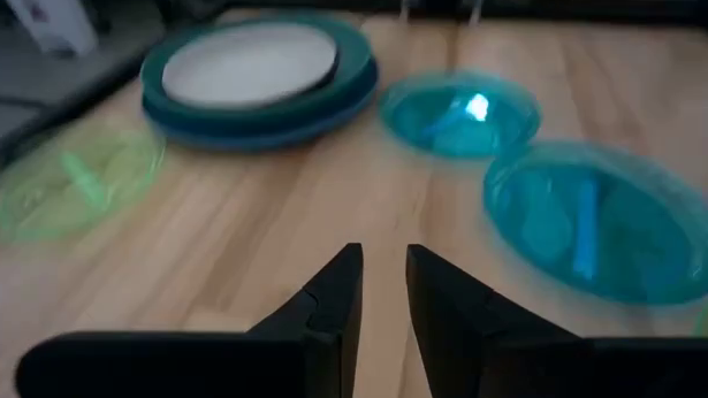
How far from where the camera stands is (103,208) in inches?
11.96

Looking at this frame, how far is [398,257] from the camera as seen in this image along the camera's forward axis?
10.19 inches

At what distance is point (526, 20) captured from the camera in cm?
55.7

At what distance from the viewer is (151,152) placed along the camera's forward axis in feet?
1.170

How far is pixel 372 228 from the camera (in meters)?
0.279

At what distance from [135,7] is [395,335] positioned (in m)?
4.403

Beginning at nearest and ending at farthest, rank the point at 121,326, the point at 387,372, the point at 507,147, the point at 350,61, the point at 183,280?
1. the point at 387,372
2. the point at 121,326
3. the point at 183,280
4. the point at 507,147
5. the point at 350,61

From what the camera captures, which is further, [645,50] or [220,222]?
[645,50]

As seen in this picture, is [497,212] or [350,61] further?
[350,61]

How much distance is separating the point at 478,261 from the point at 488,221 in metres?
0.039

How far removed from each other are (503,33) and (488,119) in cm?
23.2

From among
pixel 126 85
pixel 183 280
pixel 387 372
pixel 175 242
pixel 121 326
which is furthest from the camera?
pixel 126 85

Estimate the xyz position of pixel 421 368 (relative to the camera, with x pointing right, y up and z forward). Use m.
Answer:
(0.038, -0.094, 0.205)

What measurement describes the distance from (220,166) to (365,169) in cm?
13.1

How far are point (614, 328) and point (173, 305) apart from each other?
270mm

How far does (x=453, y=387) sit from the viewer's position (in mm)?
72

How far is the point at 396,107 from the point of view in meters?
0.388

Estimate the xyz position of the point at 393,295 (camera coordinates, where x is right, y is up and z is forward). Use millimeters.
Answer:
(25, -61, 238)

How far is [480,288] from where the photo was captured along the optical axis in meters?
0.077

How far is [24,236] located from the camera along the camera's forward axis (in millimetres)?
286

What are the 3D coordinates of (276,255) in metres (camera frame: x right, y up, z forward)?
(-0.054, -0.040, 0.264)

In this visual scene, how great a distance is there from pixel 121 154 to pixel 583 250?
0.401 m

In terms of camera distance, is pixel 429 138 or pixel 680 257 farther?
pixel 429 138
